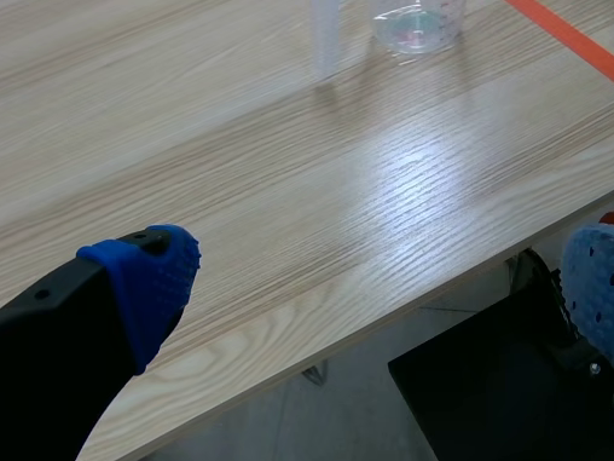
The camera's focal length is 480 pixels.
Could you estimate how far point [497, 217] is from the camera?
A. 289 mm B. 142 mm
A. 289 mm
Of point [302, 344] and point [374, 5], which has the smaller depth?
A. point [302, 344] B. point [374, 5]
A. point [302, 344]
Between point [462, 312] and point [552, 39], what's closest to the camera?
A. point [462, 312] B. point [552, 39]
B. point [552, 39]
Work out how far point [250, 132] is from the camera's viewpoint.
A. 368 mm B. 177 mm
A. 368 mm
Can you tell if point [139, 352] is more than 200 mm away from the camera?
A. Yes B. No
B. No
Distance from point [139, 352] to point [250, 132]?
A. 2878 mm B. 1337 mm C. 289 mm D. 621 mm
C. 289 mm
